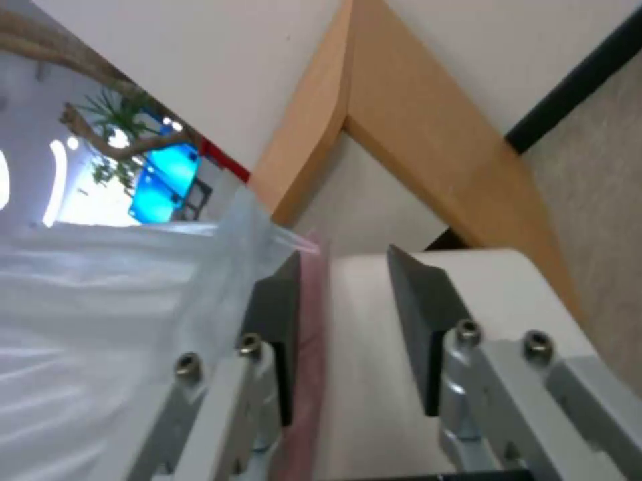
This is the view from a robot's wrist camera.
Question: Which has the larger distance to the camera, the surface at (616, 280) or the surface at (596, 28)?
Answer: the surface at (596, 28)

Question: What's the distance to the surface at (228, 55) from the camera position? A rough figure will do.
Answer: 682 millimeters

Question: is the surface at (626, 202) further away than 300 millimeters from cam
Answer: yep

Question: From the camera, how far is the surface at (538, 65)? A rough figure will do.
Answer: 635 millimeters

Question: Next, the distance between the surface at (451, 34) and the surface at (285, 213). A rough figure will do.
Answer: 458 millimeters

